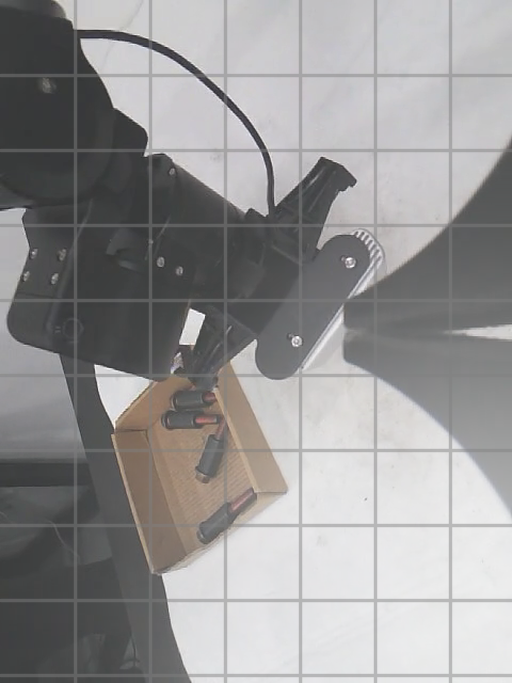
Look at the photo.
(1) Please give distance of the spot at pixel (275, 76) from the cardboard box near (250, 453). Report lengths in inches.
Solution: 14.6 inches
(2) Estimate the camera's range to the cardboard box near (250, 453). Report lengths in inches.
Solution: 17.4 inches
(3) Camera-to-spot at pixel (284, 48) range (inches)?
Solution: 20.8 inches
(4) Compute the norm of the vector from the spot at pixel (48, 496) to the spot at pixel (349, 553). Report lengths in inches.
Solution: 57.9 inches
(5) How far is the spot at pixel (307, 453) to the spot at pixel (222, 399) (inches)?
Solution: 3.4 inches
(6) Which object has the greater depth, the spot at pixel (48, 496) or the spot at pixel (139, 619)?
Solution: the spot at pixel (48, 496)
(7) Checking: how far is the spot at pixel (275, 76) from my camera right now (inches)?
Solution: 20.9 inches
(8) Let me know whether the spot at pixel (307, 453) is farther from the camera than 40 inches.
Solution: no
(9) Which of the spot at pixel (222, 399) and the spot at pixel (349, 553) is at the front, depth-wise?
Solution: the spot at pixel (349, 553)
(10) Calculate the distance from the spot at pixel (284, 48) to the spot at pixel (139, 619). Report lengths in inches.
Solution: 23.5 inches
